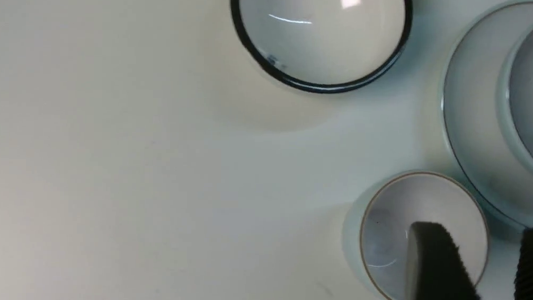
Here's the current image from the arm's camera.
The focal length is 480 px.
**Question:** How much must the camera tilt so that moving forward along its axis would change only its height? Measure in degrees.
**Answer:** 12

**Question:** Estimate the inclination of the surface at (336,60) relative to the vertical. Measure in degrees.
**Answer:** 70

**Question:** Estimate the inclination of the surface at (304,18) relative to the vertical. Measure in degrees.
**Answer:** 76

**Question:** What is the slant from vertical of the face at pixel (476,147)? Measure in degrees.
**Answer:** 75

